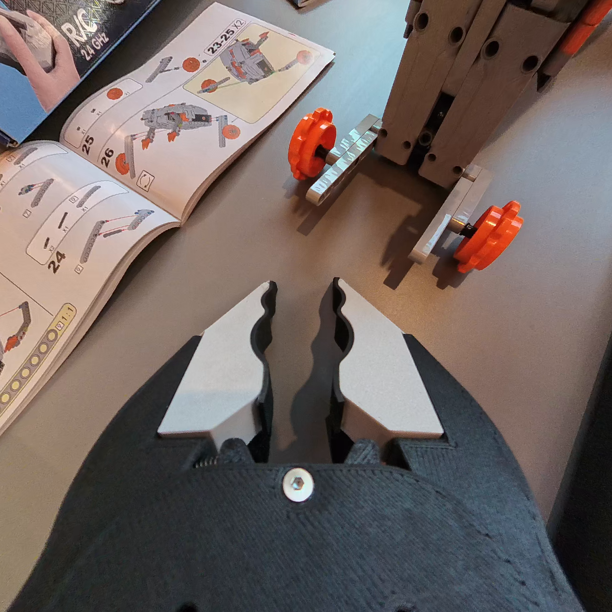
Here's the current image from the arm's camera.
From the camera, how far is the blue product box near (50, 50)? In centimetres, please.
Answer:
16.3 cm
From the camera, how far is the spot at (95, 383)? In centimetres, please.
Answer:
14.6 cm
From the camera, how far is the grey table near (231, 264)? In centimetres, please.
Answer:
16.2 cm
From the camera, how far is the open instruction booklet near (165, 115)? In centimetres, please.
Answer:
18.5 cm
From the camera, how far is the grey brick model near (463, 83)? In centimetres, please.
Answer:
11.3 cm
From the camera, how far is the spot at (158, 43)? In centimetres, please.
Answer:
21.7 cm
Tell me how far into the scene the spot at (404, 156) sits, measured from the camera. In centimetres, please.
Answer:
15.3 cm
How much extra depth does the spot at (145, 66) have over the spot at (193, 316)? In centimetres, please.
Answer:
5.3 cm
